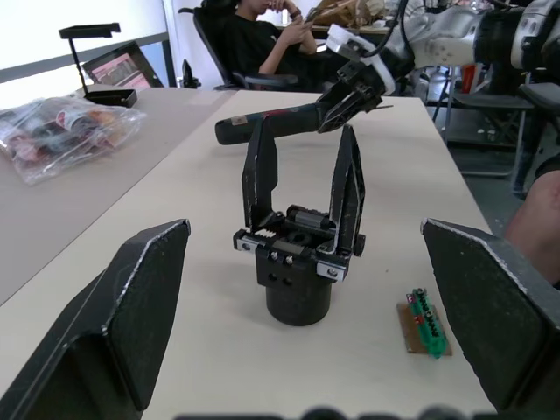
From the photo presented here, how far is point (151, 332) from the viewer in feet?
0.243

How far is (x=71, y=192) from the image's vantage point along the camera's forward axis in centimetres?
39.9

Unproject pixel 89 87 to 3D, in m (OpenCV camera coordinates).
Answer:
(-0.445, -0.272, 0.790)

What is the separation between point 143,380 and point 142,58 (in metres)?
1.168

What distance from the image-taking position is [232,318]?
246 mm

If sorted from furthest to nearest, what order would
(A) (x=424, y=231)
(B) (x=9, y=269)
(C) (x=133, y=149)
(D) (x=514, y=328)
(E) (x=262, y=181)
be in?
(C) (x=133, y=149), (B) (x=9, y=269), (E) (x=262, y=181), (A) (x=424, y=231), (D) (x=514, y=328)

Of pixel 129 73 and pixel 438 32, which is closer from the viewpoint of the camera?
pixel 438 32

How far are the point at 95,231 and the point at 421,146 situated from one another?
424 mm

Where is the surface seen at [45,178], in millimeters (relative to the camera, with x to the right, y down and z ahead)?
(-296, -32, 425)

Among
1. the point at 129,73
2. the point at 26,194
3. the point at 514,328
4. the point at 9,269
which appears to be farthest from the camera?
the point at 129,73

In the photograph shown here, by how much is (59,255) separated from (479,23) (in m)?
0.498

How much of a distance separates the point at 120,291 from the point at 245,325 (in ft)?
0.621

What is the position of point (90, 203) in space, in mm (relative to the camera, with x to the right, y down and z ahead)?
(-212, -2, 379)

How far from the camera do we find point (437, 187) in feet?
1.304

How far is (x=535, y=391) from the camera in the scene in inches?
2.46

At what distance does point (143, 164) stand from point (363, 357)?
0.375m

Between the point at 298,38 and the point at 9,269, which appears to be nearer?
the point at 9,269

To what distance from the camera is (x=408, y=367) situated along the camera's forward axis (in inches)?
8.39

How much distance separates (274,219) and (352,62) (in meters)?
0.314

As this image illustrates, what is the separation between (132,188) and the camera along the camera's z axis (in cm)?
40.8

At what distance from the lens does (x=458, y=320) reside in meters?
0.084

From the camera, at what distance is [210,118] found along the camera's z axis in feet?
2.027

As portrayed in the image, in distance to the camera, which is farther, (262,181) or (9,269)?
(9,269)
